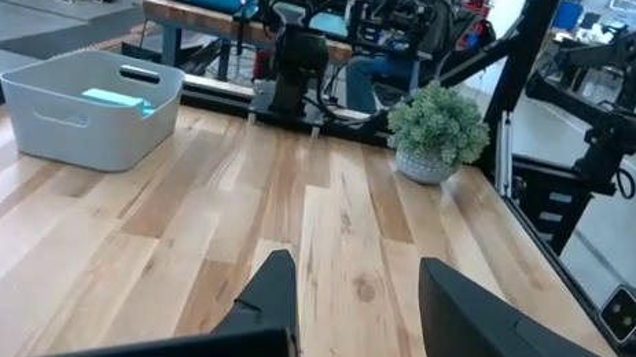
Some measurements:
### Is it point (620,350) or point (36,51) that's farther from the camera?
Point (36,51).

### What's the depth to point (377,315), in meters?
0.392 metres.

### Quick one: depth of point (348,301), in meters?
0.402 metres.

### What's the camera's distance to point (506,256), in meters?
0.535 metres.

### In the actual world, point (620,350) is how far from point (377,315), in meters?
0.248 metres.

